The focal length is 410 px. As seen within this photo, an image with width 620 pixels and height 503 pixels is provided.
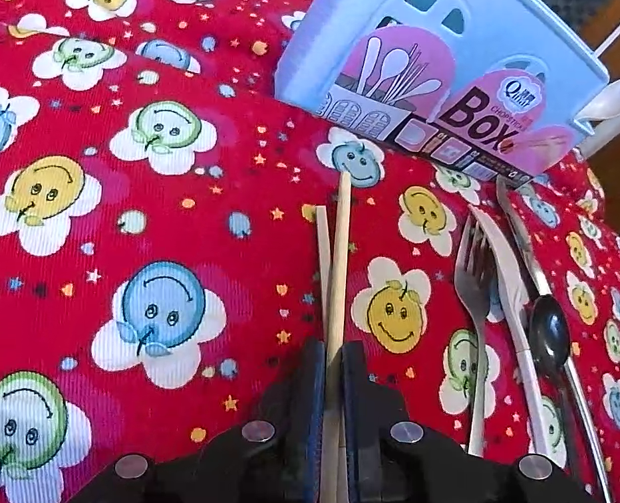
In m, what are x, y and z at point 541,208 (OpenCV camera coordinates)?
(0.163, -0.030, 0.257)

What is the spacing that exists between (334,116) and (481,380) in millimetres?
141

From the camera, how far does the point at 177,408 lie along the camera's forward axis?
0.341 feet

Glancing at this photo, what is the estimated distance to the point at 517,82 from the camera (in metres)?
0.173

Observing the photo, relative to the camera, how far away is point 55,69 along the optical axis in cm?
13.4

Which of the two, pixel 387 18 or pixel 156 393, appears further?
pixel 387 18

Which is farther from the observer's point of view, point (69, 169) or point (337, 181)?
point (337, 181)

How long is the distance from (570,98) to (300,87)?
5.80 inches

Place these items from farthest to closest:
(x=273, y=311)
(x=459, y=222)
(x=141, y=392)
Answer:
(x=459, y=222) > (x=273, y=311) > (x=141, y=392)

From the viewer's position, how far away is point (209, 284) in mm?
126

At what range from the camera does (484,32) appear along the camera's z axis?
5.93 inches

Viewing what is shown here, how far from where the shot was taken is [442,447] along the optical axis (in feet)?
0.239

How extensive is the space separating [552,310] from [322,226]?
0.123 meters

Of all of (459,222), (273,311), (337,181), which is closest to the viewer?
(273,311)

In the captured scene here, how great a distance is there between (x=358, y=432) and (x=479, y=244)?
14.2 cm

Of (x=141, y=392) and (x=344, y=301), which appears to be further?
(x=344, y=301)

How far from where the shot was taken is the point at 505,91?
0.585 ft

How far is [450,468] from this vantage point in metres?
0.066

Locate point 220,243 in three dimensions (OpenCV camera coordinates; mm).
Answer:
(-30, -3, 134)

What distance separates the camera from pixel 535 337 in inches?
6.77

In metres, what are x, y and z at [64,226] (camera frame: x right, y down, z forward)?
(-0.076, -0.007, 0.111)

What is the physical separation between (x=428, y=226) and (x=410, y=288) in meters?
0.036

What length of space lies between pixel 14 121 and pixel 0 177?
26mm
